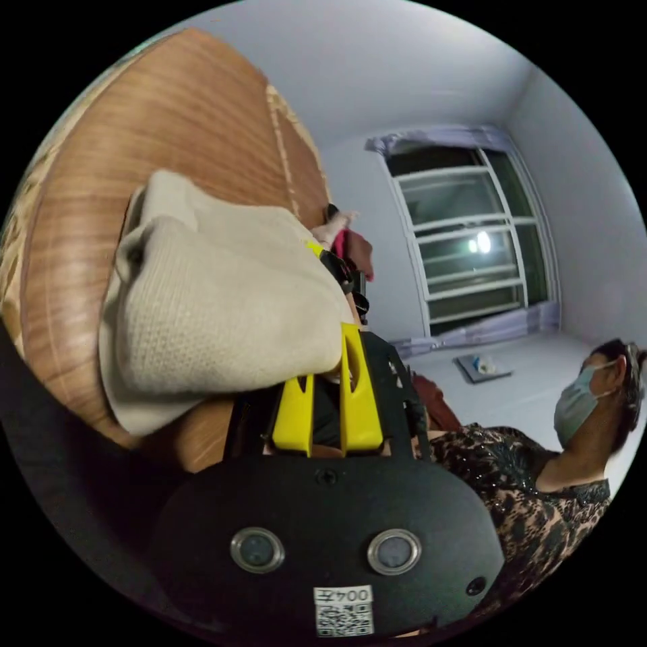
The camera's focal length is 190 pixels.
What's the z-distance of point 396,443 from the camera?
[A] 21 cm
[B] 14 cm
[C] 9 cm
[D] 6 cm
D
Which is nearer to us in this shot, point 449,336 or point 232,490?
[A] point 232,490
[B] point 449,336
A
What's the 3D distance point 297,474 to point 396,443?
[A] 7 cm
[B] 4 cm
B
